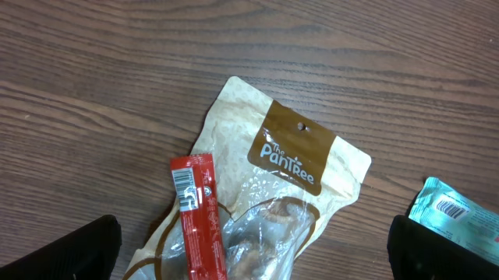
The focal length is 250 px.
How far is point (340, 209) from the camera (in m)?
0.242
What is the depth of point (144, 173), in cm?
21.6
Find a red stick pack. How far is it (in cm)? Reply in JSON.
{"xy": [192, 168], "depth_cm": 19.9}
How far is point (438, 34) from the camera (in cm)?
25.1
